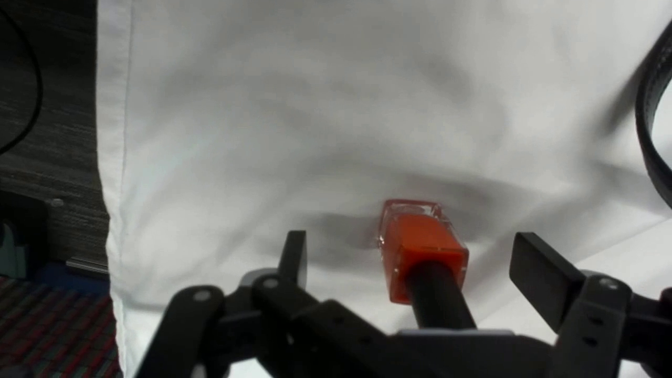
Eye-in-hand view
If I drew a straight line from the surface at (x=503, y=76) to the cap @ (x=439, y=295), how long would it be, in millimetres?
The surface at (x=503, y=76) and the cap @ (x=439, y=295) sit about 91 mm from each other.

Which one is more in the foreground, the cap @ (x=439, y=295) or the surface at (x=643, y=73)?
The cap @ (x=439, y=295) and the surface at (x=643, y=73) differ in depth, and the closer of them is the cap @ (x=439, y=295).

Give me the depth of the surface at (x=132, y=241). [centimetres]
In this image, the depth of the surface at (x=132, y=241) is roughly 18.2 cm.

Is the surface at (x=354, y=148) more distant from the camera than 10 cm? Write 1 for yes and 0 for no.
1

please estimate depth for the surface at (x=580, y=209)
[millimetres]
In camera coordinates, the surface at (x=580, y=209) has a depth of 176 mm.

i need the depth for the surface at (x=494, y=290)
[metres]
The camera sees the surface at (x=494, y=290) at a depth of 0.193 m.

